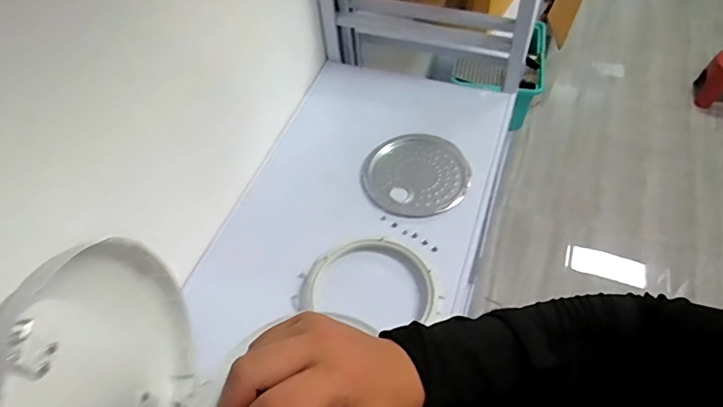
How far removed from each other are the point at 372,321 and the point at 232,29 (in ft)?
1.825

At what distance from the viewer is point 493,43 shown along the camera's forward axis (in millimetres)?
1018

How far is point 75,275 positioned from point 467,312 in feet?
4.853

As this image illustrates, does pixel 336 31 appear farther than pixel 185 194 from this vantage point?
Yes

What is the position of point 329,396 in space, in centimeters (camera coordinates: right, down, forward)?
(-1.7, 10.2, 26.0)

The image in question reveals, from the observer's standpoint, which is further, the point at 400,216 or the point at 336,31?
the point at 336,31

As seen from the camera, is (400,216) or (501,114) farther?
(501,114)

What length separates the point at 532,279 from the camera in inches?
81.61

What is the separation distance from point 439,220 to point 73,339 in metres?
0.560

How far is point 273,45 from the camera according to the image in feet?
3.060

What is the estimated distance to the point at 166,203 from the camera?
31.89 inches

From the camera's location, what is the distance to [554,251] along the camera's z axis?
203.5 centimetres

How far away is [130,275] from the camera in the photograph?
422 mm

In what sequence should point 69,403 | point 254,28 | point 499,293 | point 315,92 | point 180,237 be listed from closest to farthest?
point 69,403 < point 180,237 < point 254,28 < point 315,92 < point 499,293

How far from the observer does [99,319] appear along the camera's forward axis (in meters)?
0.397

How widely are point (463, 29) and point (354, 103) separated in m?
0.283

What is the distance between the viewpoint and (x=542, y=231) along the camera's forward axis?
194.5 centimetres

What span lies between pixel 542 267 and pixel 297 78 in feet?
4.842

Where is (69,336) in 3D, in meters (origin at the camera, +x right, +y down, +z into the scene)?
(-0.211, 0.097, 0.368)

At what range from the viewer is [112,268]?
1.329ft

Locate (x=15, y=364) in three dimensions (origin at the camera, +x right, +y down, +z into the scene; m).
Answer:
(-0.206, 0.096, 0.304)

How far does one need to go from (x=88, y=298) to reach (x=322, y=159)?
0.590 meters

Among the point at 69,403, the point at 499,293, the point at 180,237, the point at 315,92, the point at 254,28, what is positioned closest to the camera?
the point at 69,403
